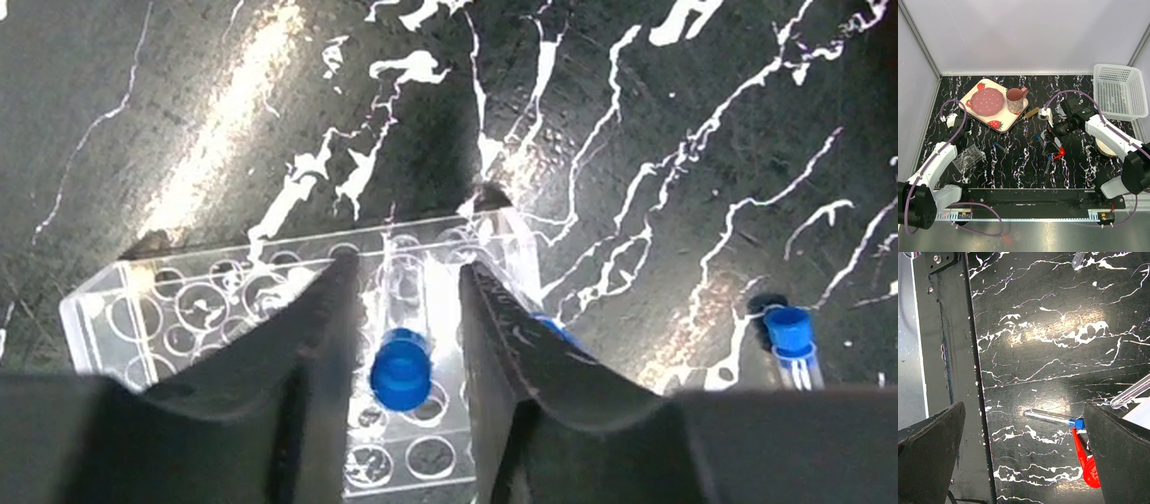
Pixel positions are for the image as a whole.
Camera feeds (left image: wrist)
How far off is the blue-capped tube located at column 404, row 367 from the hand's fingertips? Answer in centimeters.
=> 2.8 cm
